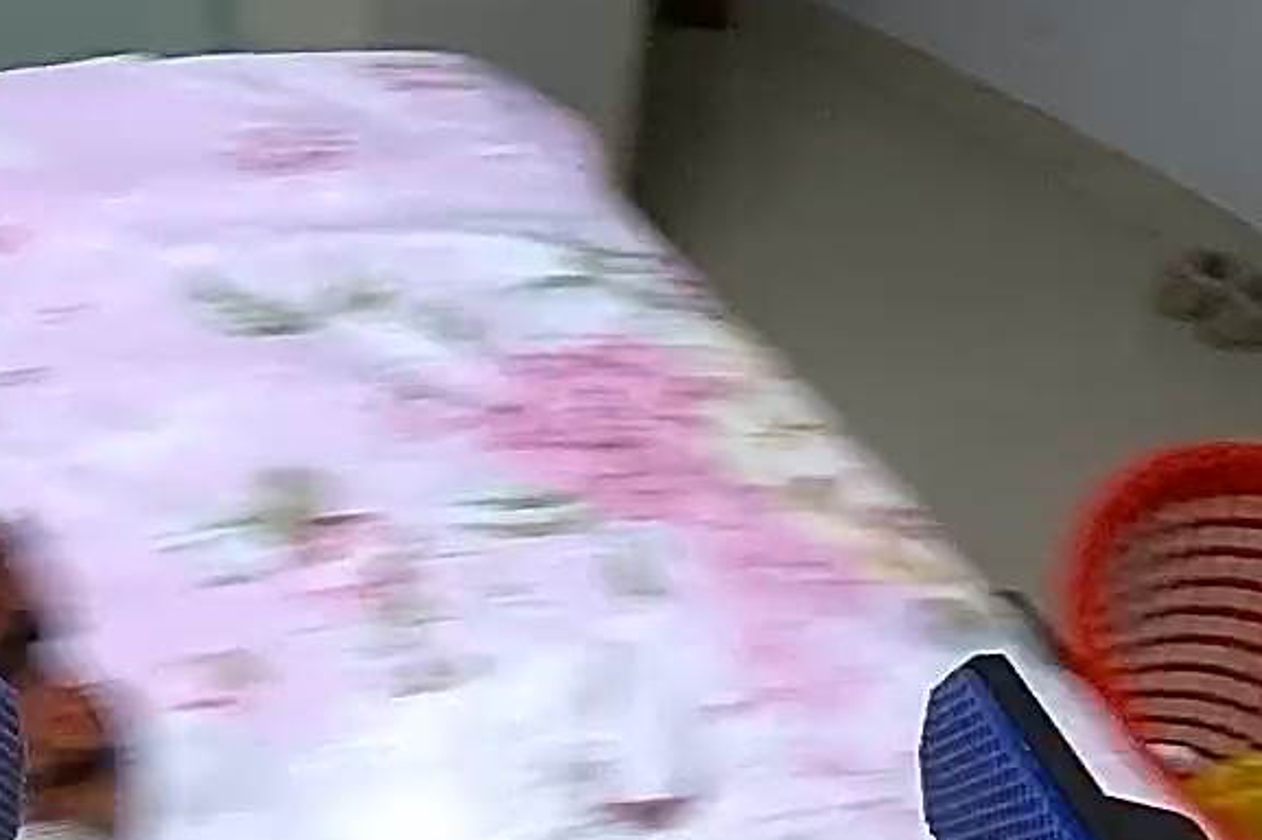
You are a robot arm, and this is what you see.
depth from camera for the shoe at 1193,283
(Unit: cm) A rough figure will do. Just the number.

174

